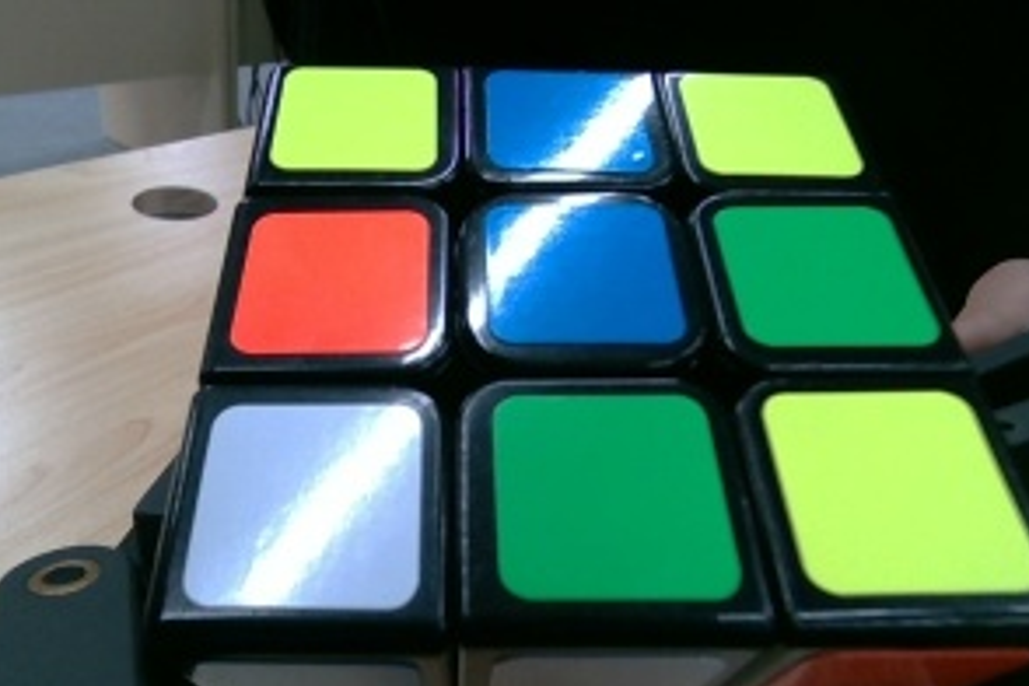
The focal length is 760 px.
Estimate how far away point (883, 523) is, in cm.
6.2
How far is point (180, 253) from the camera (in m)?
0.407
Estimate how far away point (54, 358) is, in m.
0.321
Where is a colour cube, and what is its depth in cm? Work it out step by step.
Position in the image: (603, 530)
Edge pixels: (189, 417), (994, 431)
Apparent size = √((994 − 189)² + (431 − 417)²) = 805 px
Actual size ≈ 7.1 cm
Depth = focal length × actual size / apparent size = 760 × 7.1 / 805 = 6.7 cm
